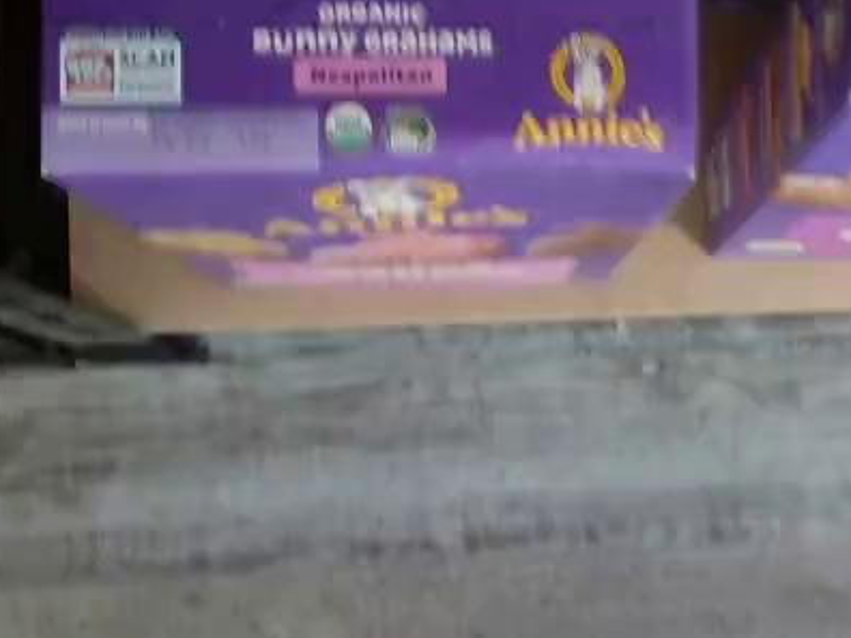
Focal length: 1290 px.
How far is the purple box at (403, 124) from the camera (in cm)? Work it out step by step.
Physical span ≈ 13.5 cm
Edge pixels: (45, 117), (695, 131)
Apparent span = √((695 - 45)² + (131 - 117)²) = 650 px
Depth = focal length × physical span / apparent span = 1290 × 13.5 / 650 = 26.8 cm
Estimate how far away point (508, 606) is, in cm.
52.6
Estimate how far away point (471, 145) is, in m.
0.270
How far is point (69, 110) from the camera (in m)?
0.268
